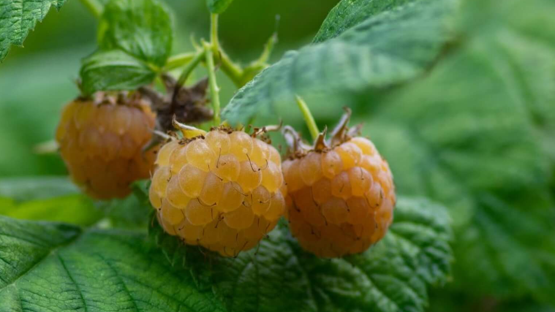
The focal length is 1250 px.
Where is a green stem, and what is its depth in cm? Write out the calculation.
Pixel: (213, 86)
Endpoints: (207, 45), (217, 124)
Size in pixels = √((217 − 207)² + (124 − 45)²) = 80 px
True size ≈ 1.1 cm
Depth = focal length × true size ÷ size in pixels = 1250 × 1.1 ÷ 80 = 17.2 cm
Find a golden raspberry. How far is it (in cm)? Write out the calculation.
Pixel: (218, 190)
Endpoints: (151, 182), (283, 196)
Size in pixels = √((283 − 151)² + (196 − 182)²) = 133 px
True size ≈ 1.8 cm
Depth = focal length × true size ÷ size in pixels = 1250 × 1.8 ÷ 133 = 16.9 cm
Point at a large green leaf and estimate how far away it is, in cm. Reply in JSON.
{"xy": [337, 300], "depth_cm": 18.0}
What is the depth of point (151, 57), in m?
0.18
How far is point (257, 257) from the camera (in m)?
0.18
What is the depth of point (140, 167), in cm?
18.5
